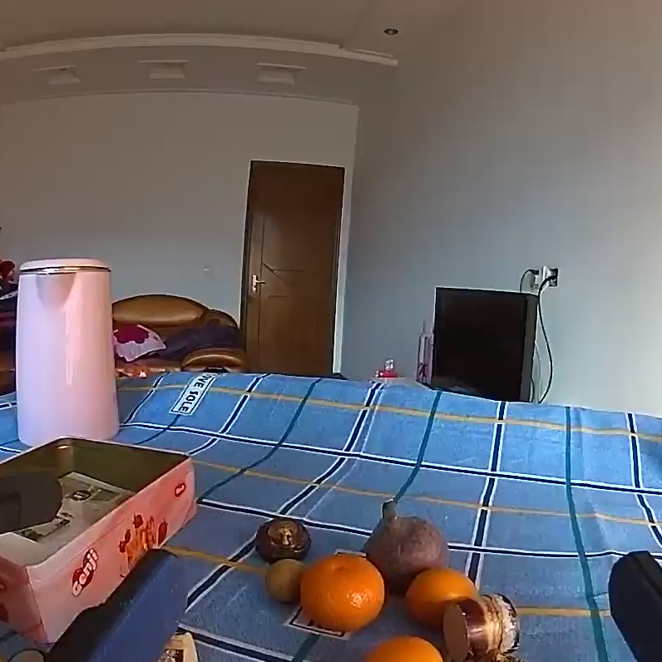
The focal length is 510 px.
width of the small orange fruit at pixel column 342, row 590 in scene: 2 in
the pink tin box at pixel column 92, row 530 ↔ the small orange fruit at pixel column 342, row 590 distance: 6 in
